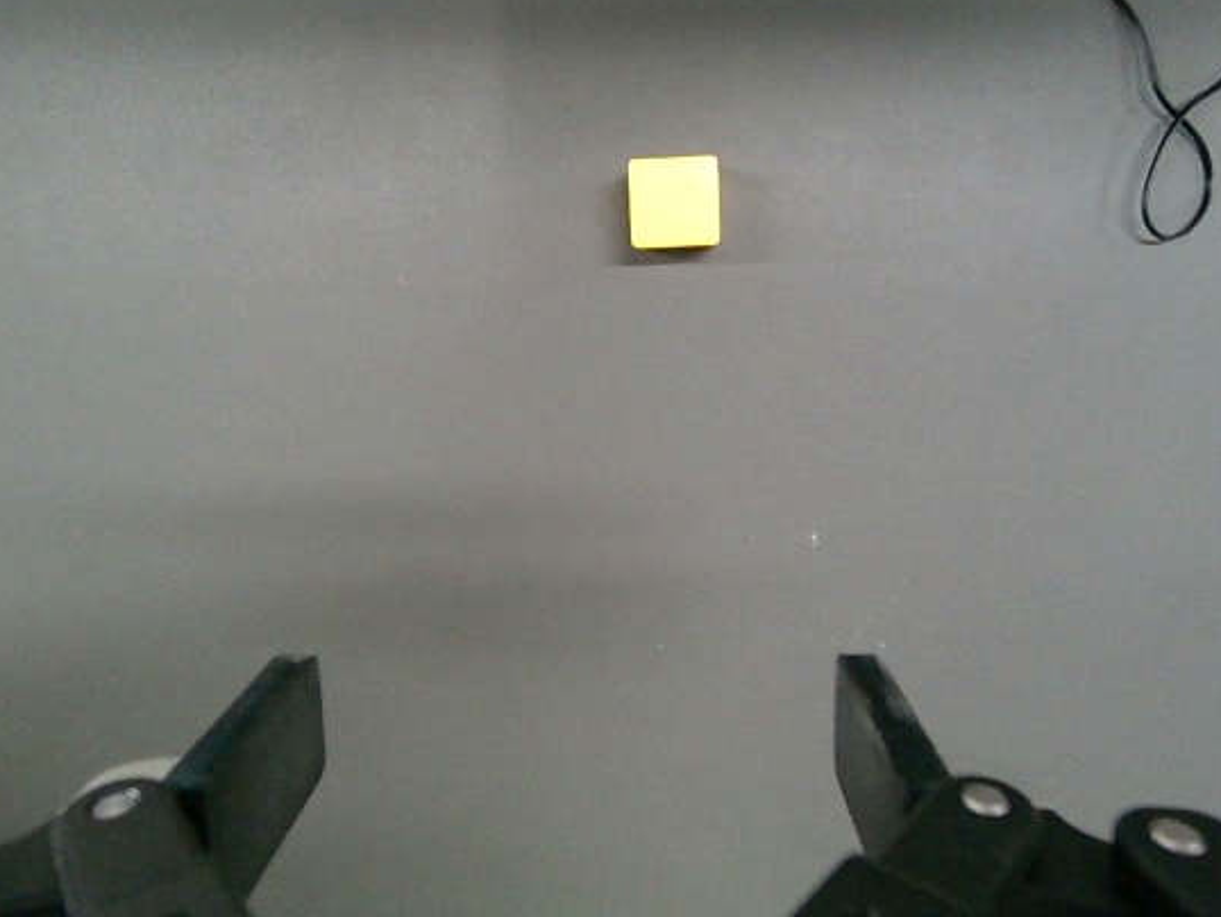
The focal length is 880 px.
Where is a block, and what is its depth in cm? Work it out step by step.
Location: (670, 189)
Endpoints: (675, 157), (675, 248)
Size in pixels = 248 - 157 = 91 px
Physical size ≈ 5.0 cm
Depth = focal length * physical size / size in pixels = 880 * 5.0 / 91 = 48.4 cm
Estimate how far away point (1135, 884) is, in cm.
9.2
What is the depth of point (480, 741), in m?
0.599
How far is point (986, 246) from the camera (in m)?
0.533
